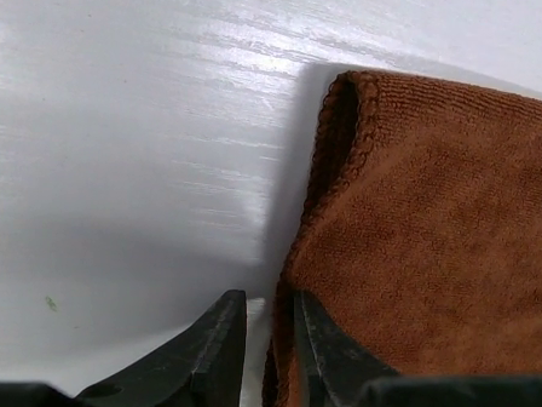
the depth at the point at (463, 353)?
18.5 cm
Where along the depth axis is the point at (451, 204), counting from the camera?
15.4 cm
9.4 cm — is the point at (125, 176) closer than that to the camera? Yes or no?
No
